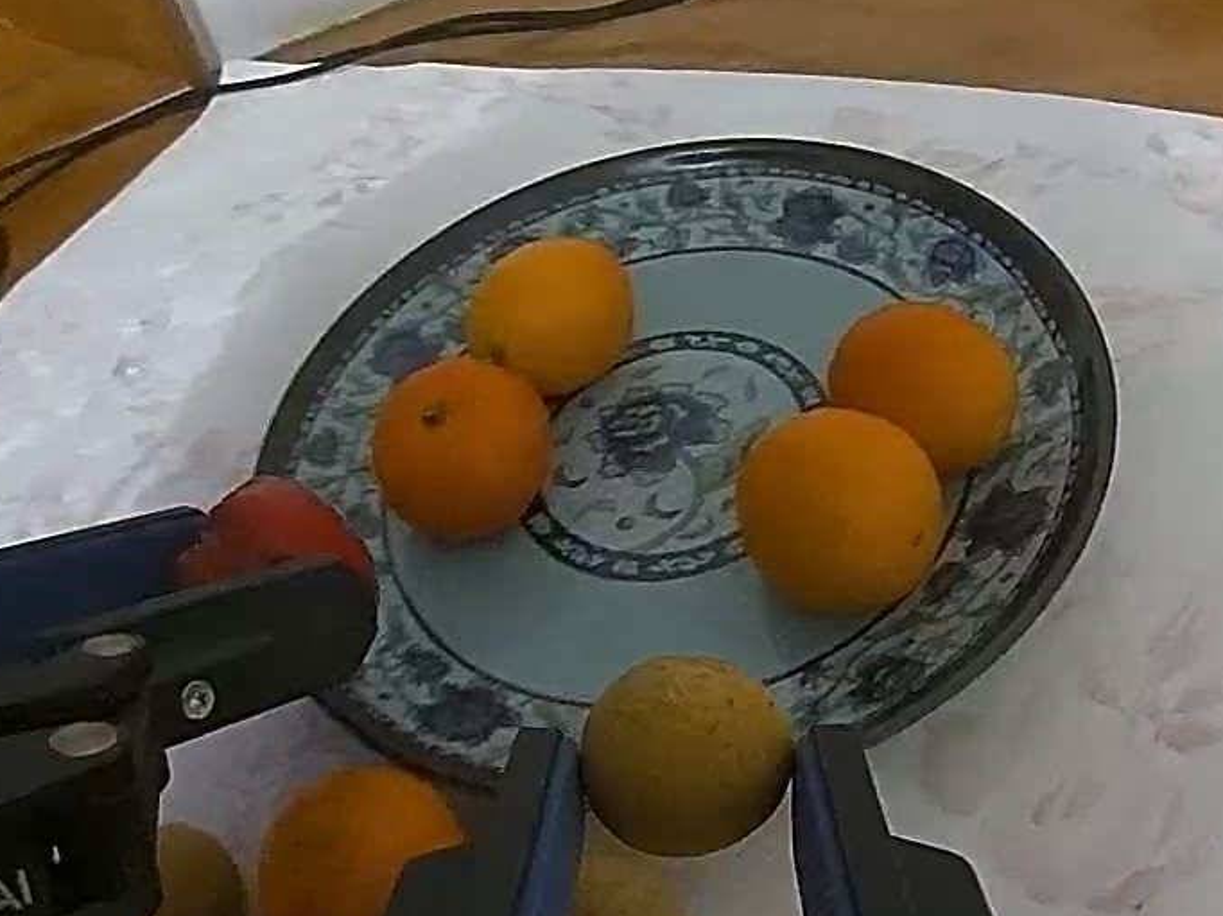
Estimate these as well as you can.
**As a shutter curtain closes across the frame starting from the left, which is hidden last, the small round yellow-brown fruit @ (x=624, y=911) or the orange @ (x=845, y=513)?**
The orange

**Hit the orange @ (x=845, y=513) from its left side, as seen in the image: would it move toward the picture's middle?**
No

**If paint floods the photo upward from the bottom, does the orange @ (x=845, y=513) stay clear of it longer than the small tan-green round fruit @ (x=685, y=741)?**
Yes

